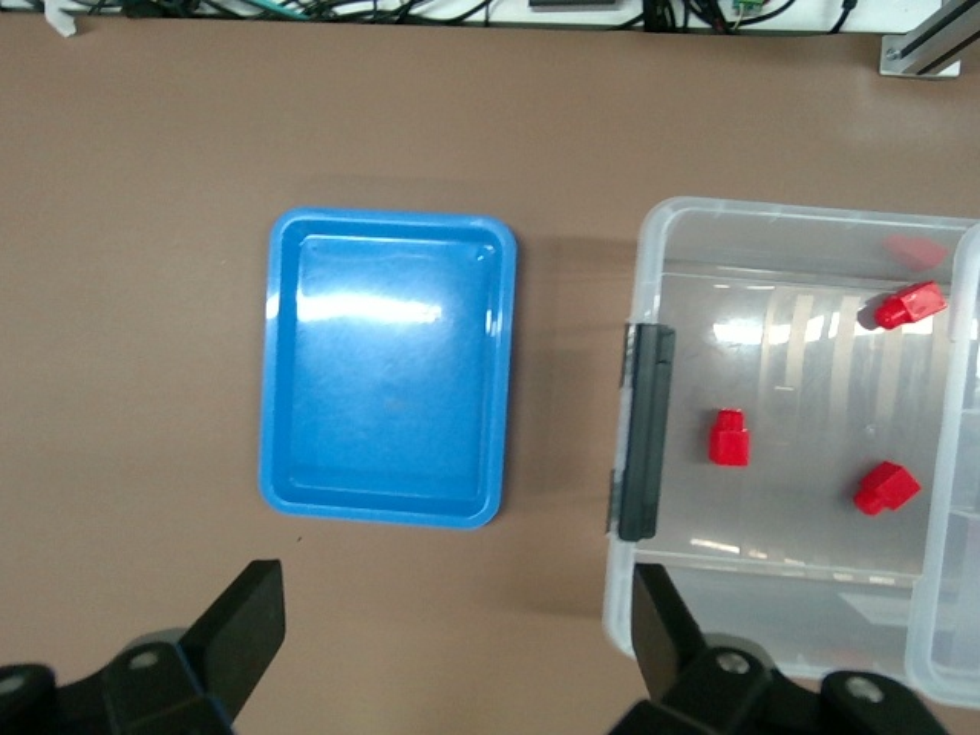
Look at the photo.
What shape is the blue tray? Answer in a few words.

Rectangle with rounded corners

I'm wondering whether the blue tray near (391,368) is less wide than 37 cm. Return a boolean.

true

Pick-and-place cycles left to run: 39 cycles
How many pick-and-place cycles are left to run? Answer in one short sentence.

There are 39 cycles left to run.

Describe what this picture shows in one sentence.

Black gripper parts reach in over a brown surface with a blue tray and a clear plastic bin that has small red objects in it, and there are cables along the far edge.

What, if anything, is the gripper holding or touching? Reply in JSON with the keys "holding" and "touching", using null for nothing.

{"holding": null, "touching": null}

Estimate the camera's range to the blue tray near (391,368). [centimetres]

about 66.0 cm

